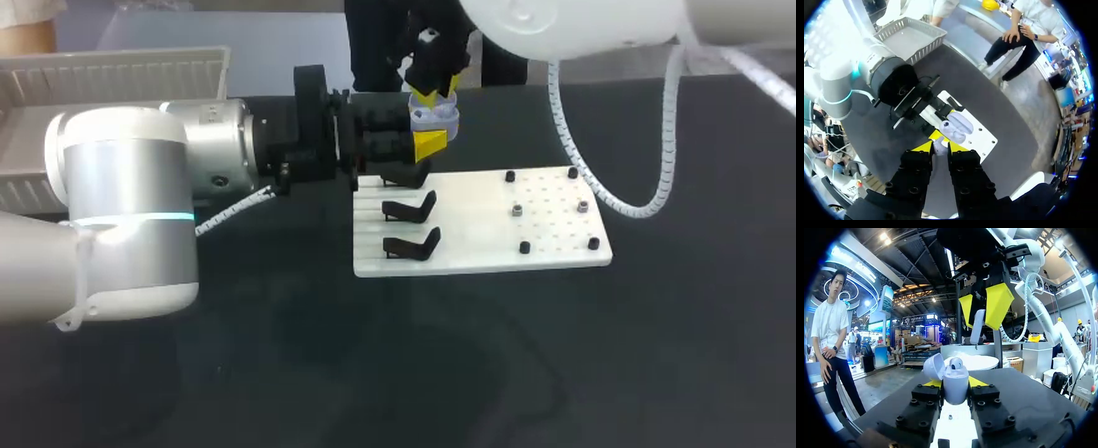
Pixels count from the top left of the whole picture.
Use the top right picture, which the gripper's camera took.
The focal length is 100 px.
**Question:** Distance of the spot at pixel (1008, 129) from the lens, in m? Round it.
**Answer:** Approximately 0.35 m.

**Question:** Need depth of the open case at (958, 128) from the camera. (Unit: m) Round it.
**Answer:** I'd say 0.15 m.

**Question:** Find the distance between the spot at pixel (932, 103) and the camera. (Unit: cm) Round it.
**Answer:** Close to 17 cm.

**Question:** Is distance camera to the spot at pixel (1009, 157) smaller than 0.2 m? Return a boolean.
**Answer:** false

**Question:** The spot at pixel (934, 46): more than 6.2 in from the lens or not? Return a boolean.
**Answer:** true

